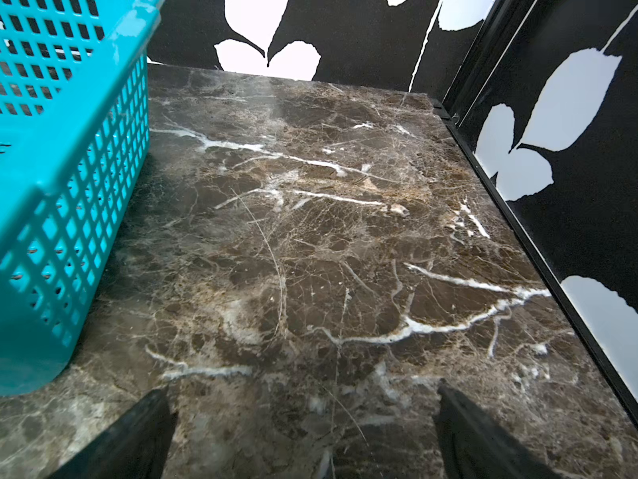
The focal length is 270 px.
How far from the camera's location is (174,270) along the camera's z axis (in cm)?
17.3

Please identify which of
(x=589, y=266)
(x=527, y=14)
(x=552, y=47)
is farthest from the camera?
(x=527, y=14)

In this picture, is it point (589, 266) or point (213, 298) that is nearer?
point (213, 298)

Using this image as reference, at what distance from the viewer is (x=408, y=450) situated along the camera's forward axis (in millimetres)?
142

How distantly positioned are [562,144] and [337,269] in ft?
0.941

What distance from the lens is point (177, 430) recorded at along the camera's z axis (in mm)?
126

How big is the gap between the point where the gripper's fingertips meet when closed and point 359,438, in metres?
0.070

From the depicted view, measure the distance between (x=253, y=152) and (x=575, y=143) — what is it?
325 millimetres

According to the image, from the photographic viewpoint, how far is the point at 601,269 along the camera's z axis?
266 mm

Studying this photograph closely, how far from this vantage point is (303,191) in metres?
0.241

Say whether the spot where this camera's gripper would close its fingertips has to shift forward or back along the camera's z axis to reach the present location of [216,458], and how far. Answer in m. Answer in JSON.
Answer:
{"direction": "forward", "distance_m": 0.029}

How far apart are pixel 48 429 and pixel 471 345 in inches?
9.42

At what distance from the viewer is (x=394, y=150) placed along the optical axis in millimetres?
304

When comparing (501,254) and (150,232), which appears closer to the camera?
(150,232)

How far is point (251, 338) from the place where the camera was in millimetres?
158

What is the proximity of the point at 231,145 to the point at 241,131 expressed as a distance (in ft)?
0.084

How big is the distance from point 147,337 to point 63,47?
0.209 meters

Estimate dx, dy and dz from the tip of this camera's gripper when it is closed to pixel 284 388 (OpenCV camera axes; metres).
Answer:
(-0.014, 0.024, 0.053)

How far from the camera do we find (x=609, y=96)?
0.267m

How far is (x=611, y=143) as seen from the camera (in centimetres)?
26.4

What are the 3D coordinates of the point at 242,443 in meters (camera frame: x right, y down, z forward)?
(-0.038, 0.094, 0.128)

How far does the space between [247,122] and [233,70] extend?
14.8 centimetres

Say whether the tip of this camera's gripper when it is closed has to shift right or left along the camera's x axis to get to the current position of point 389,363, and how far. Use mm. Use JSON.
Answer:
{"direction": "right", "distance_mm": 49}

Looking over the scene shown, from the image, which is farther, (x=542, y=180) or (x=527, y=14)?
(x=527, y=14)

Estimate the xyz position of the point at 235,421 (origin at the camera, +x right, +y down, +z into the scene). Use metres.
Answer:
(-0.043, 0.087, 0.133)

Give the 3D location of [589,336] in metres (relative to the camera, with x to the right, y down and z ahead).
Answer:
(0.234, 0.079, 0.248)

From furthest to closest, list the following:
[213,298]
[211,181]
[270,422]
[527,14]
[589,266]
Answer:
[527,14] → [589,266] → [211,181] → [213,298] → [270,422]
